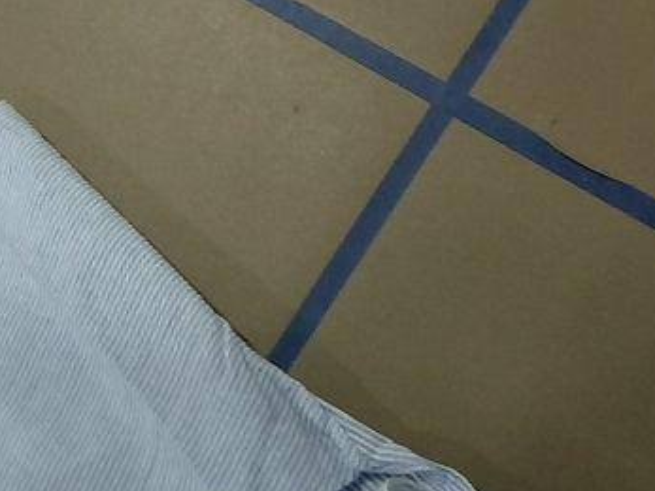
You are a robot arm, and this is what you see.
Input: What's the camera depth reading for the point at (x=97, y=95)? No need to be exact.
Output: 38 cm.
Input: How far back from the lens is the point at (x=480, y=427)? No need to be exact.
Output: Close to 31 cm.
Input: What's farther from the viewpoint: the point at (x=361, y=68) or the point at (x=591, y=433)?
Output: My answer is the point at (x=361, y=68).
